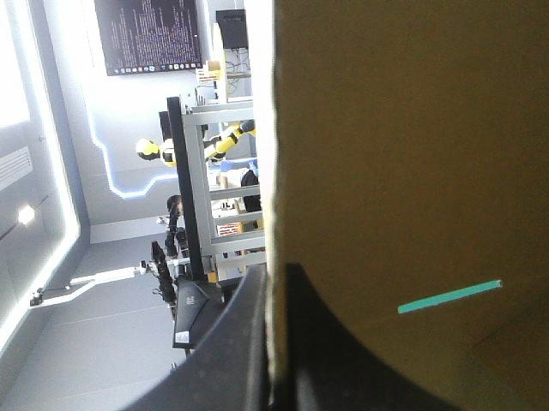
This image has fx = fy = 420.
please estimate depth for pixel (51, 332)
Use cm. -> 403.0 centimetres
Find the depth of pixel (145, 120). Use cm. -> 558.1 centimetres
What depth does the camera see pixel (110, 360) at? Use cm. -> 358.9 centimetres
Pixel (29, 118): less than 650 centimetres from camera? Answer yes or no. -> yes
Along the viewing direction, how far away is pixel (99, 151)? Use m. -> 5.504 metres
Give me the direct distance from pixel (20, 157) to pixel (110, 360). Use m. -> 2.390 metres
